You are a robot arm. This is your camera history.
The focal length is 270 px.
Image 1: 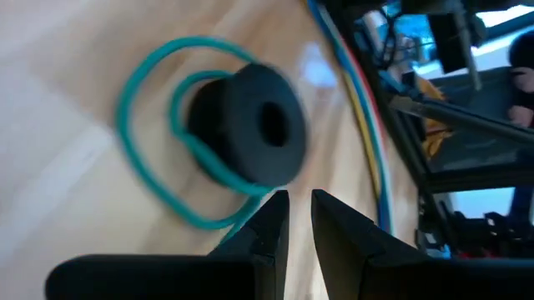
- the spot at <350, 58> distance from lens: 329 millimeters
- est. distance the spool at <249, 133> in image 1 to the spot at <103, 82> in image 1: 67 millimeters
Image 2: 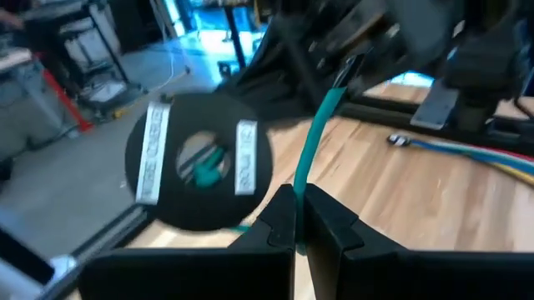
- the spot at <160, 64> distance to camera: 3866 millimeters
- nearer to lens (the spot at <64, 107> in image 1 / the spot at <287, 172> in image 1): the spot at <64, 107> in image 1
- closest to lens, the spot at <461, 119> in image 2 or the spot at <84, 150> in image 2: the spot at <461, 119> in image 2
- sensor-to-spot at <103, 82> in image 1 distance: 115 millimeters
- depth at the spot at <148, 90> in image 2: 3188 millimeters
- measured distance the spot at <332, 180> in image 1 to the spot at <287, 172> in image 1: 125 millimeters
